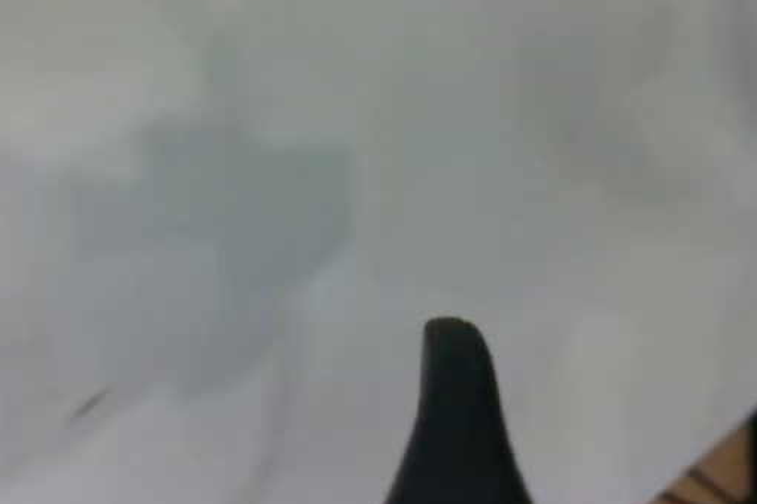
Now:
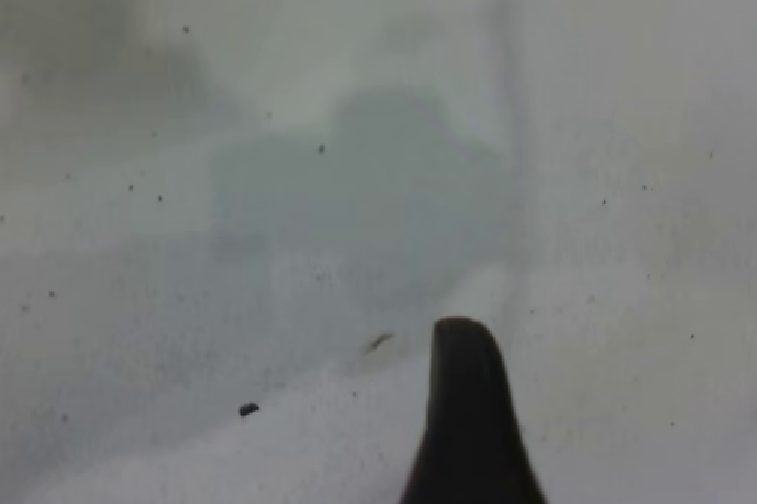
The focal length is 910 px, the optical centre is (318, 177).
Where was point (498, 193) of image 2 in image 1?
[209, 226]
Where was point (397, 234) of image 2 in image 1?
[102, 284]
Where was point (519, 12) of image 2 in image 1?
[201, 43]
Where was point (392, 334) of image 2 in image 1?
[113, 387]
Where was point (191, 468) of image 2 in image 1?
out of view
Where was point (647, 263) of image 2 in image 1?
[377, 274]
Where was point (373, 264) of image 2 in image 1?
[79, 318]
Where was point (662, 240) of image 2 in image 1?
[388, 251]
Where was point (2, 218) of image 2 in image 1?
out of view
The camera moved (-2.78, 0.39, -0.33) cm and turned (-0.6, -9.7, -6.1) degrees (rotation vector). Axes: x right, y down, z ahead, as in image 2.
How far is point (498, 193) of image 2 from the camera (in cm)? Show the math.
Same point in image 1: (209, 226)
Lens distortion: small
Without the rotation = (209, 226) rotated by (0.6, 9.7, 6.1) degrees = (359, 213)
Disparity in x = 359 - 498 = -139 px
Pixels from centre = 359 - 318 = 41 px
Depth = (focal length * move right - pixels from centre * move ahead) / disparity = (910 * (-2.78) - 41 * (-0.33)) / (-139) = (-2529.8 - (-13.53)) / (-139) = -2516.27 / (-139) = 18.1 cm
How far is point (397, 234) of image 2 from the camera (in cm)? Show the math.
Same point in image 1: (102, 284)
Lens distortion: small
Without the rotation = (102, 284) rotated by (0.6, 9.7, 6.1) degrees = (250, 257)
Disparity in x = 250 - 397 = -147 px
Pixels from centre = 250 - 318 = -68 px
Depth = (focal length * move right - pixels from centre * move ahead) / disparity = (910 * (-2.78) - (-68) * (-0.33)) / (-147) = (-2529.8 - 22.44) / (-147) = -2552.24 / (-147) = 17.4 cm
